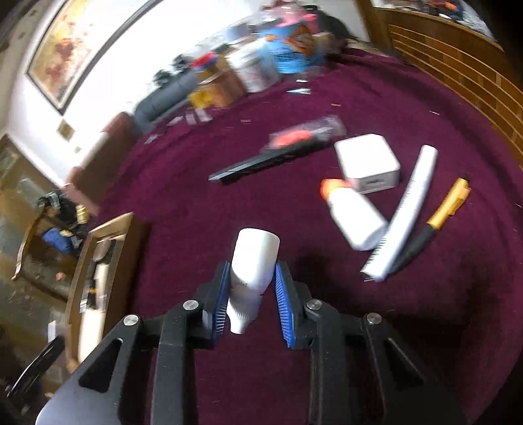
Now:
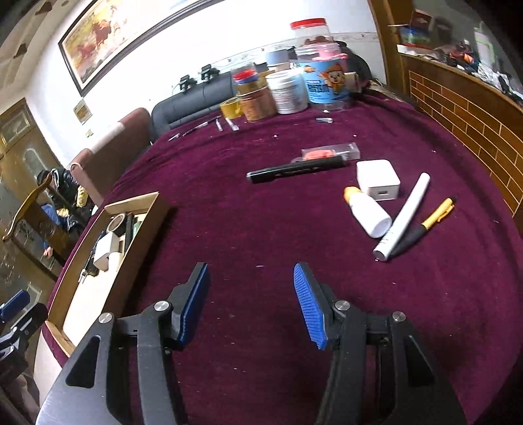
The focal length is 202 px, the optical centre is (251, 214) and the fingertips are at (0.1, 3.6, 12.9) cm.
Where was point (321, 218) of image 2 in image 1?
[298, 225]
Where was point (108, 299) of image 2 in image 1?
[104, 329]
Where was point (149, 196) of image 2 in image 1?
[125, 216]
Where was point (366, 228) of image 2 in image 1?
[352, 238]
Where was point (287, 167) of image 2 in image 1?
[254, 162]
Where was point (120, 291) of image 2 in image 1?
[111, 322]
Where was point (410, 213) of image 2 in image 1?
[413, 209]
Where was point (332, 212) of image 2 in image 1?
[311, 216]
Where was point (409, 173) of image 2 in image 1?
[408, 146]
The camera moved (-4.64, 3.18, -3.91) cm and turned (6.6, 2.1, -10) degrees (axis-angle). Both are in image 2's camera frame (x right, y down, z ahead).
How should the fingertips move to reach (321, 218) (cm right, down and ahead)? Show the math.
Match in image 1: (298, 225)
Lens distortion: small
With the camera's turn undone = (298, 225) rotated by (-6.6, -2.1, 10) degrees = (286, 256)
Parallax in y = 256 - 218 = 38 px
Pixels from centre = 256 - 214 = 42 px
Depth = (focal length · move down - pixels from centre · move ahead) / parallax = (202 · 3.18 - 42 · (-3.91)) / 38 = (642.36 - (-164.22)) / 38 = 806.58 / 38 = 21.2 cm
Right of the camera ≈ 7.7 cm
Down from the camera ≈ 0.4 cm
From the fingertips = (right, down, depth) - fingertips = (7.7, 0.4, 21.2) - (0.1, 3.6, 12.9) = (7.6, -3.2, 8.3) cm
Between the fingers? no
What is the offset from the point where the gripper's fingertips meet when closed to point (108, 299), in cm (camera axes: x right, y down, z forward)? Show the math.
Match in image 1: (104, 329)
Lens distortion: too large to triangulate
Estimated depth ≈ 18.3 cm
Right of the camera ≈ -17.4 cm
Down from the camera ≈ 10.3 cm
From the fingertips = (right, down, depth) - fingertips = (-17.4, 10.3, 18.3) - (0.1, 3.6, 12.9) = (-17.5, 6.7, 5.4) cm
Between the fingers? no
